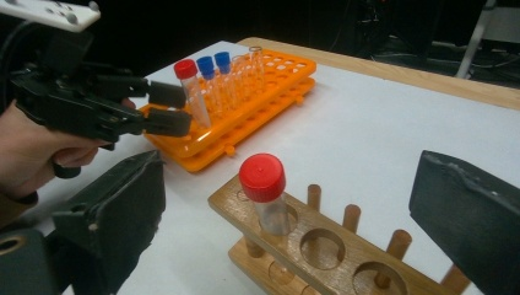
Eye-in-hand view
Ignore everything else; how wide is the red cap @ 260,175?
2.0 cm
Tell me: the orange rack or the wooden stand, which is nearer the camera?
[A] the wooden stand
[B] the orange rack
[A] the wooden stand
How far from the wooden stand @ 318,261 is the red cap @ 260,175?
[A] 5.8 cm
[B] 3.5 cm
[A] 5.8 cm
